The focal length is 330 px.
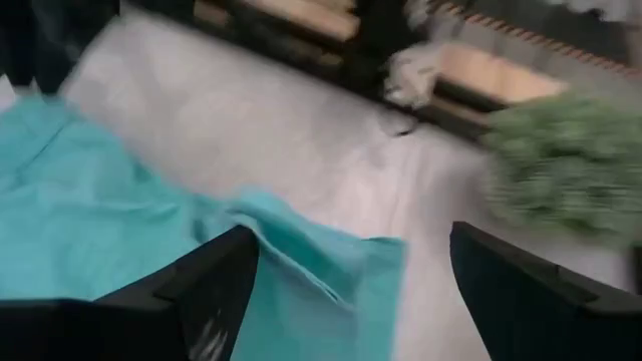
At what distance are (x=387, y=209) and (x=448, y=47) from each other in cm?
28.2

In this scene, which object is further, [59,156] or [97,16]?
[59,156]

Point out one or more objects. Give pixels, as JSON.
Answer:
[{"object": "cloth", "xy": [331, 250]}]

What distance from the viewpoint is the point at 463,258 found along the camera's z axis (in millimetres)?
95

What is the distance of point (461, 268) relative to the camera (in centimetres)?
9.6

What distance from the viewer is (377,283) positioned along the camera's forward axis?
312mm

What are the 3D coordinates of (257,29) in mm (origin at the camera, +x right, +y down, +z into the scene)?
(-89, -204, 434)

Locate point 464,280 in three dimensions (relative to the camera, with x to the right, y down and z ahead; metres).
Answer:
(0.041, 0.029, 0.095)

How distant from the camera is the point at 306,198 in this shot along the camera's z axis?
0.355m

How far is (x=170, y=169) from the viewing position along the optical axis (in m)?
0.344

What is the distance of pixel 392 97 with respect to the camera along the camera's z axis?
40.9 cm

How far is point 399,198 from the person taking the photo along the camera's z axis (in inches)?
14.76

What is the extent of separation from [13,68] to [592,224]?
1.484ft

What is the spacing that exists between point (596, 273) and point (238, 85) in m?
0.476

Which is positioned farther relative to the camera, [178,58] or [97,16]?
[178,58]

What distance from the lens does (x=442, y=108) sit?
0.422 m

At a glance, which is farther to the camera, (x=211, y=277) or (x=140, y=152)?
(x=140, y=152)

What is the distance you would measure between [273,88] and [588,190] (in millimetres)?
343
